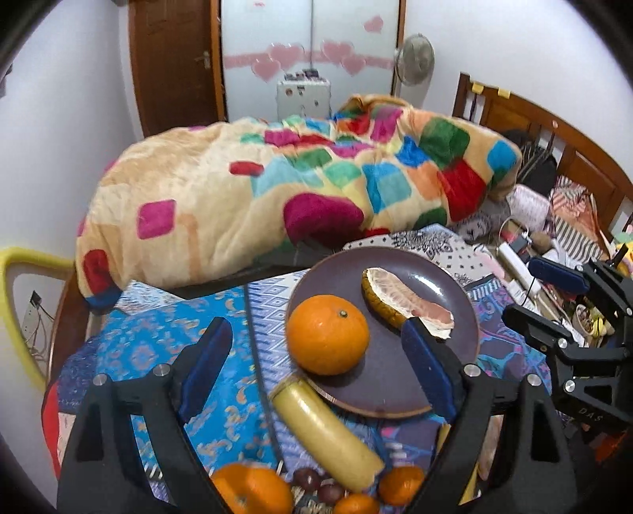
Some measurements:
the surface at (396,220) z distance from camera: 50 cm.
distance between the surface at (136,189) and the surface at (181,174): 12 cm.
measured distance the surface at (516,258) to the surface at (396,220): 39 cm.
